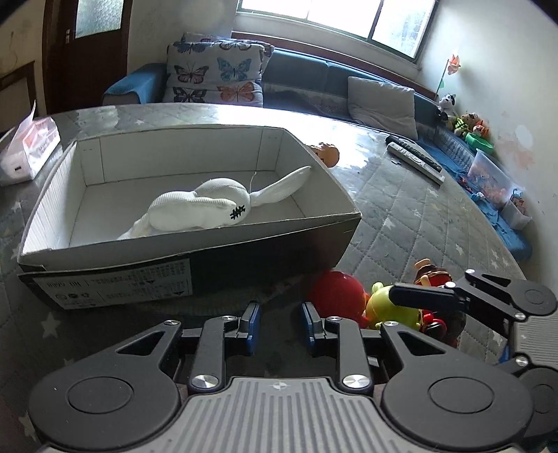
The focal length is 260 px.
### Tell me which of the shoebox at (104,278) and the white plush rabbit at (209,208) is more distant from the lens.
the white plush rabbit

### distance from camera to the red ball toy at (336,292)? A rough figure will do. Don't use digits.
eight inches

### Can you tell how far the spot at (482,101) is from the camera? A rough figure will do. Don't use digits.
fifty-eight inches

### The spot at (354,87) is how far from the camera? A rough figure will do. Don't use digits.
sixty-four inches

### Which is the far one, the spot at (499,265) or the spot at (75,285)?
the spot at (499,265)

